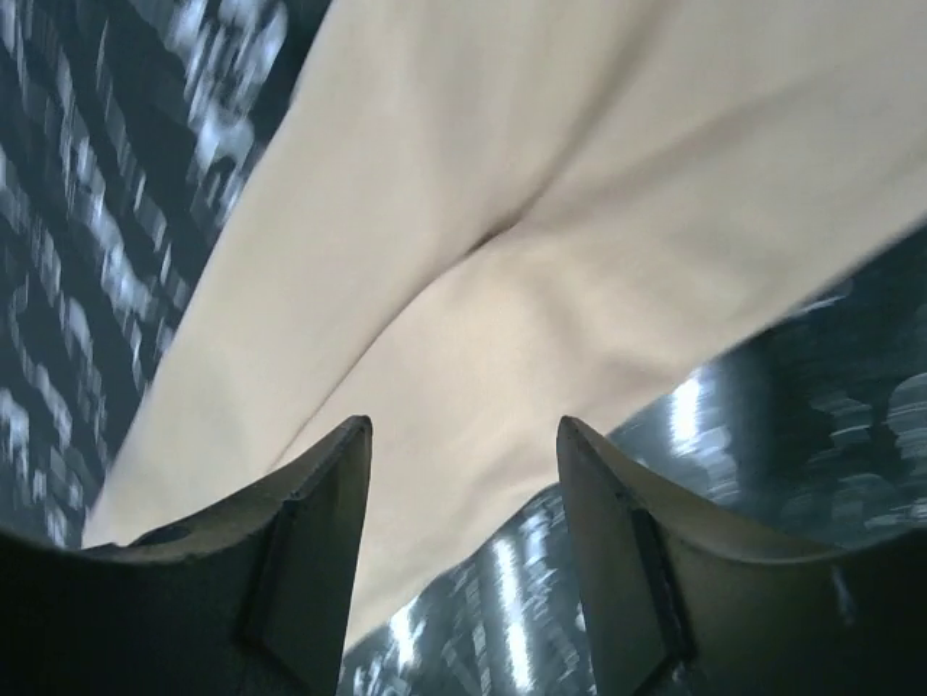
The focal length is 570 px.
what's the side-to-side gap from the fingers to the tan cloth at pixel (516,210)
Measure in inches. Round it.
1 in right, more or less.

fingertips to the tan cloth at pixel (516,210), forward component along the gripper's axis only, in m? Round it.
Approximately 0.12 m.

